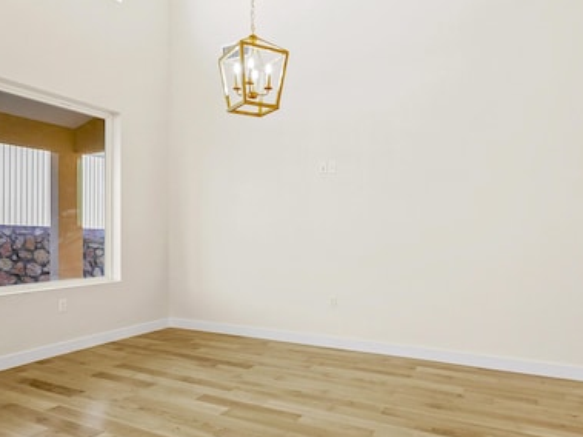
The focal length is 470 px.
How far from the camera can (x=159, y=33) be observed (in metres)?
5.40

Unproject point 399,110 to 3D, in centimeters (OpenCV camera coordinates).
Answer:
(98, -99, 432)

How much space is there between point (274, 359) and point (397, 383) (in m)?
1.13

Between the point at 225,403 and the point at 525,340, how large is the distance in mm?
2459

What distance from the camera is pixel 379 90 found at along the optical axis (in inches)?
174

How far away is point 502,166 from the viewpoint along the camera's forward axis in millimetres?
3922

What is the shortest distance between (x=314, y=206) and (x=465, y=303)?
1.65 meters

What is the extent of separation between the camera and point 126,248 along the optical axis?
4.97 metres

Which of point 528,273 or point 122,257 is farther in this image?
point 122,257

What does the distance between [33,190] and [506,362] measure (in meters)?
4.43

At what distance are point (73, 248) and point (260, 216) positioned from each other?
1923 mm

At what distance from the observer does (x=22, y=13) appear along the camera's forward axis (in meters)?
3.91

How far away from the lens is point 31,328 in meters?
3.95

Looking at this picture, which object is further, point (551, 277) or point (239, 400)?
point (551, 277)

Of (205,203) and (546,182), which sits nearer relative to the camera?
(546,182)

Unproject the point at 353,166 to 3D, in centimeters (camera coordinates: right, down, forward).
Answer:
(58, -49, 451)

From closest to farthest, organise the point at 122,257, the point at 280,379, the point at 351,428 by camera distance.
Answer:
1. the point at 351,428
2. the point at 280,379
3. the point at 122,257

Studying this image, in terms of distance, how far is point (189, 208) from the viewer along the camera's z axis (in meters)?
5.39

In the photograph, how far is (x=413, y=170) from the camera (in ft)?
13.9

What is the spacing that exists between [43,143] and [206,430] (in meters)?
3.22

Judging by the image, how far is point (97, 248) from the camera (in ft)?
15.9

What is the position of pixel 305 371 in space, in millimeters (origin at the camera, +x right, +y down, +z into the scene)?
(107, 1235, 3745)

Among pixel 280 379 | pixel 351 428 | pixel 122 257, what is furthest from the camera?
pixel 122 257
